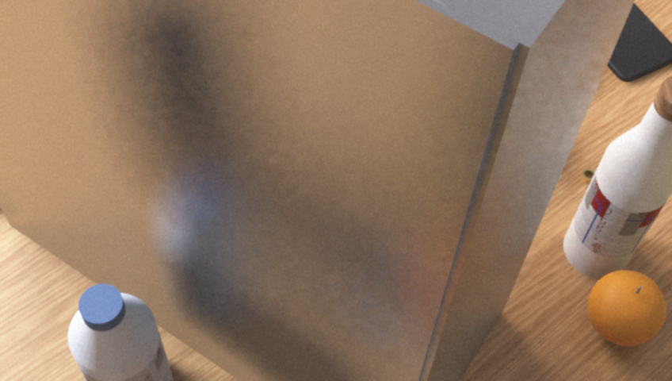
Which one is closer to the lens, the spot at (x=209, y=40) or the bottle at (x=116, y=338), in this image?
Pretty sure it's the spot at (x=209, y=40).

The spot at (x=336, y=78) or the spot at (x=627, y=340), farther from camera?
Probably the spot at (x=627, y=340).

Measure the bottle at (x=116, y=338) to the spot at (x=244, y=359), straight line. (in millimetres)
Roughly 114 mm.

